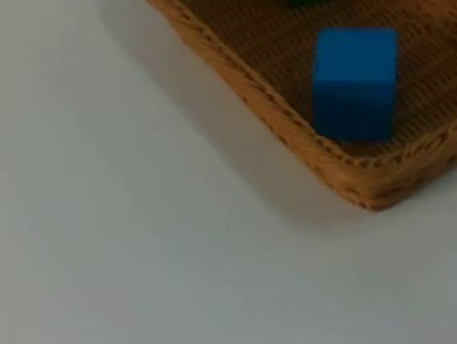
What is the longest dimension of the blue cube @ (357, 80)?
Answer:
70 millimetres.
How wide is the blue cube @ (357, 80) where the fingers would close on it?
Answer:
48 millimetres.
Calculate the distance from the basket @ (229, 76) to the blue cube @ (357, 80).
Answer:
78 millimetres.
